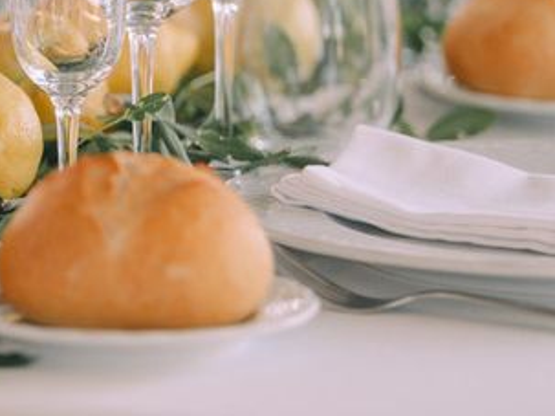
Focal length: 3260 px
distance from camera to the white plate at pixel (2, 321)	1.25 m
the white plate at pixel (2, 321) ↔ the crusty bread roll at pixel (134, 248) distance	0.06 m
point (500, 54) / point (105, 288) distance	0.50 m
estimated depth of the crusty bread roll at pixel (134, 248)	1.24 m
